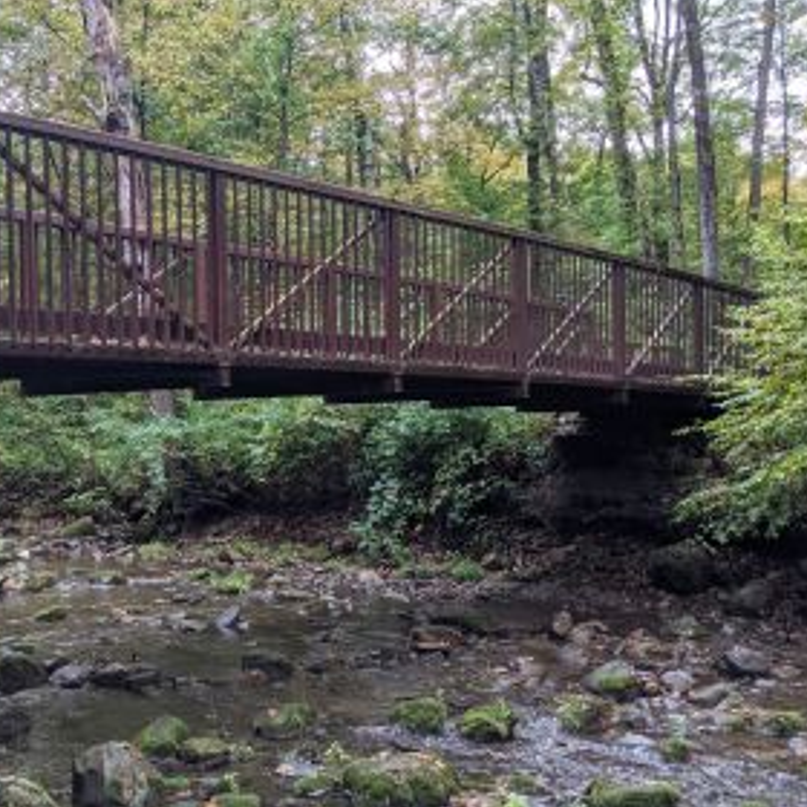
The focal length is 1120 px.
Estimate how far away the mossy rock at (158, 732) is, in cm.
830.5
